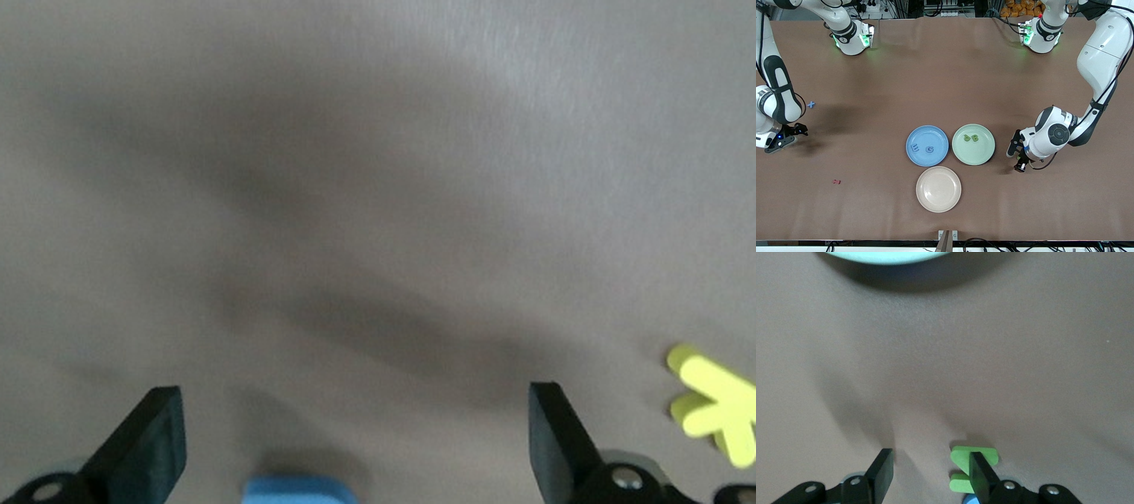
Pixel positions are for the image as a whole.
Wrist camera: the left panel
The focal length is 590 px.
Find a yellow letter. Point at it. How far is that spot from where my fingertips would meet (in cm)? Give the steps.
Where the fingertips would meet: at (358, 395), depth ≈ 16.4 cm
Yellow letter: at (726, 401), depth ≈ 16.6 cm
Forward = object depth - fingertip depth = 16.6 - 16.4 = 0.2 cm
Right of the fingertips ≈ 10.5 cm
Down from the fingertips ≈ 0.3 cm
Total distance = √(forward² + right² + down²) = √(0.2² + 10.5² + 0.3²) = 10.5 cm
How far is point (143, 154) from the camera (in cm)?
15.9
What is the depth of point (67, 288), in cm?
16.5
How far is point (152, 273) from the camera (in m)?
0.165
